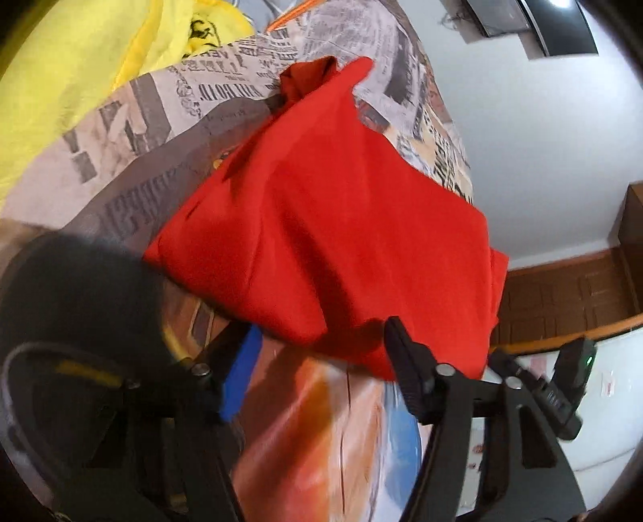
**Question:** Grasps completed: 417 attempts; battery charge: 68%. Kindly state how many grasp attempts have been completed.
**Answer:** 417 attempts

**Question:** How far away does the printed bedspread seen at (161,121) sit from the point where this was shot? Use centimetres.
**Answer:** 8.5 cm

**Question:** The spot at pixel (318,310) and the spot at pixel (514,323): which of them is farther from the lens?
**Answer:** the spot at pixel (514,323)

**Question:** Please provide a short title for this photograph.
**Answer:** Robotic gripper above a bed

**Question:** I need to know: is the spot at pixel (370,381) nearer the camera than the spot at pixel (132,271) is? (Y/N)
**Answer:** N

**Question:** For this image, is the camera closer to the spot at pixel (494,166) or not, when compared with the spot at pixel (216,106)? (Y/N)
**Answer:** N

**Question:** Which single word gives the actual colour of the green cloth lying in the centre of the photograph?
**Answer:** Red

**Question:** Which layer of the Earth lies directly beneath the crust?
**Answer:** The mantle

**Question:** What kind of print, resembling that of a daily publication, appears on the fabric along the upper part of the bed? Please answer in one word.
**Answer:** Newspaper

